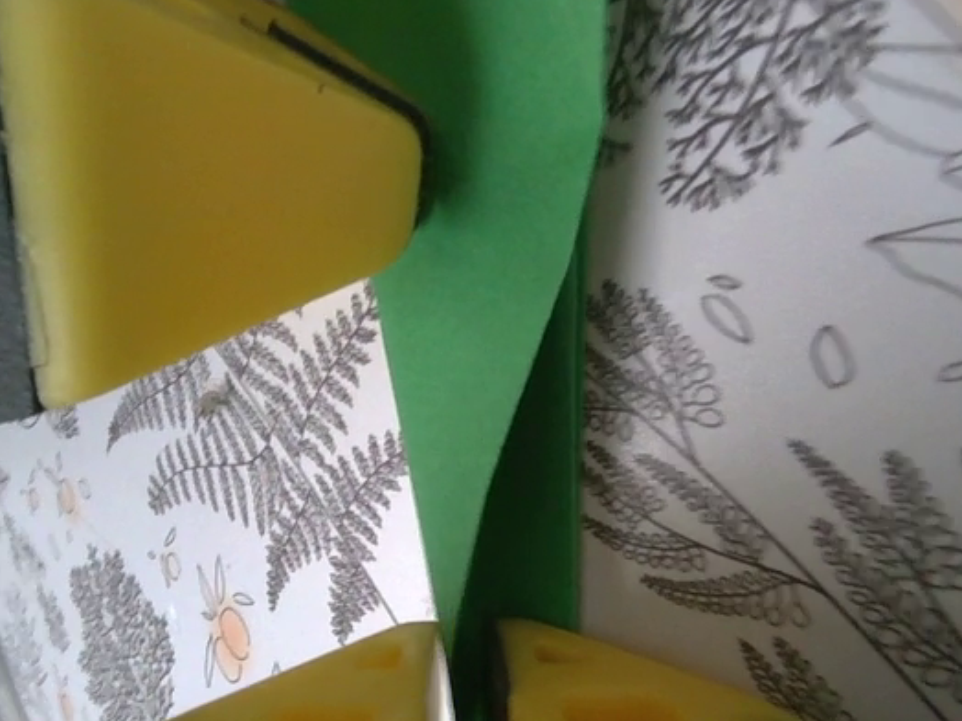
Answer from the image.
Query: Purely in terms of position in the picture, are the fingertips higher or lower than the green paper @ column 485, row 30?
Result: lower
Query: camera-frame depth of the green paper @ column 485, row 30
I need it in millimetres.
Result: 79
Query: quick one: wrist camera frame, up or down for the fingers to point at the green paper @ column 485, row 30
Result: up
